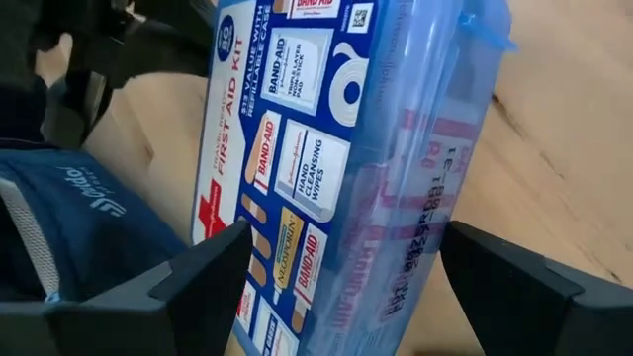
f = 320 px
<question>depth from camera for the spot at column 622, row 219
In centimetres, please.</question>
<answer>11.0 centimeters, roughly.</answer>
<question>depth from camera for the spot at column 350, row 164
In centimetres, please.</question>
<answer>8.5 centimeters, roughly.</answer>
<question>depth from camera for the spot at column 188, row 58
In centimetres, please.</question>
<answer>16.9 centimeters, roughly.</answer>
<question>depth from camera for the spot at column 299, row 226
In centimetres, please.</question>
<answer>10.1 centimeters, roughly.</answer>
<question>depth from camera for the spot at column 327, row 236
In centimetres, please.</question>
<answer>9.1 centimeters, roughly.</answer>
